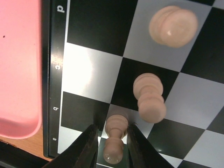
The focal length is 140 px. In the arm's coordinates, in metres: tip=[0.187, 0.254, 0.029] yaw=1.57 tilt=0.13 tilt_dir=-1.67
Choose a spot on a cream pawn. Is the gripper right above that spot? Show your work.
Cream pawn: at (115, 140)
Going straight down, the gripper lands at: (113, 132)
Error right in the picture ~ 0.003 m
Error up in the picture ~ 0.009 m, ignoring height (the point only appears below the landing spot because of the viewpoint)
Picture right, in the arm's axes = (cos(yaw), sin(yaw)) = (cos(1.57), sin(1.57)) = (0.001, 1.000)
Picture up, in the arm's axes = (-sin(yaw), cos(yaw)) = (-1.000, 0.001)
Move = error right * picture right + error up * picture up = 0.003 * (0.001, 1.000) + 0.009 * (-1.000, 0.001) = (-0.009, 0.003) m
New position = tip + move = (0.187, 0.254) + (-0.009, 0.003) = (0.178, 0.257) m
Distance to move = sqrt((-0.009)**2 + 0.003**2) = 0.009 m
Lined up (within 0.02 m)? 0.009 < 0.02, so yes
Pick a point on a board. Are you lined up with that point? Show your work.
Board: at (91, 73)
Going straight down, the gripper lands at: (113, 132)
Error right in the picture ~ -0.014 m
Error up in the picture ~ 0.042 m
Picture right, in the arm's axes = (cos(yaw), sin(yaw)) = (cos(1.57), sin(1.57)) = (0.001, 1.000)
Picture up, in the arm's axes = (-sin(yaw), cos(yaw)) = (-1.000, 0.001)
Move = error right * picture right + error up * picture up = -0.014 * (0.001, 1.000) + 0.042 * (-1.000, 0.001) = (-0.042, -0.014) m
New position = tip + move = (0.187, 0.254) + (-0.042, -0.014) = (0.145, 0.240) m
Distance to move = sqrt((-0.042)**2 + (-0.014)**2) = 0.044 m
Lined up (within 0.02 m)? 0.044 >= 0.02, so no
